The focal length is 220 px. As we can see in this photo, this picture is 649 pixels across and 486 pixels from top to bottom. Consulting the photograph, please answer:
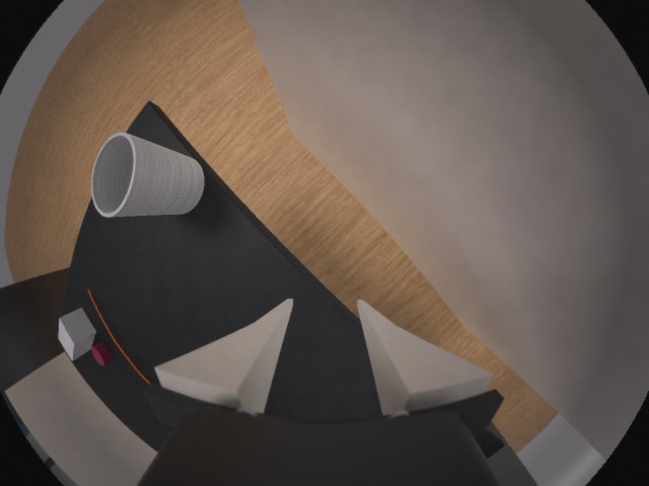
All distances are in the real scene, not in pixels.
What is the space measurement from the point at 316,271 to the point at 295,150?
1.621 ft

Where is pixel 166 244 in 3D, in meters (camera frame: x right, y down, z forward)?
(-0.192, 0.002, 0.224)

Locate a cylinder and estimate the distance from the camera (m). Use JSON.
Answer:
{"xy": [101, 353], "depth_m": 0.231}

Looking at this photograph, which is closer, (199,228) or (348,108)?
(199,228)

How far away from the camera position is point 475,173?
171 millimetres

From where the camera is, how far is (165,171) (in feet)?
0.479

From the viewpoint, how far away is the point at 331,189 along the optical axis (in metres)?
0.842

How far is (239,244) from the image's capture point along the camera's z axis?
0.224 meters

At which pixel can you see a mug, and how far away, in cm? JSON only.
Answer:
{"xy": [150, 180], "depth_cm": 12.9}

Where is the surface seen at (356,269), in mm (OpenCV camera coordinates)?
(128, 108, 882)

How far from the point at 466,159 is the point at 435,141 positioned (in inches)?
1.50

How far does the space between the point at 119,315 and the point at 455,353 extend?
134.7 cm

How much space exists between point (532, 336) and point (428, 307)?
67.2 centimetres

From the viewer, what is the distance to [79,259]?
0.227m

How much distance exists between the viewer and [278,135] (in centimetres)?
81.3

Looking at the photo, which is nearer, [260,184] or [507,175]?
[507,175]

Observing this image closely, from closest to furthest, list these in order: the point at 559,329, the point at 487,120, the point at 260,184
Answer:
1. the point at 487,120
2. the point at 559,329
3. the point at 260,184

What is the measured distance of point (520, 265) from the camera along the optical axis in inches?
7.57

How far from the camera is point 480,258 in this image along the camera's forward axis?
28.9cm
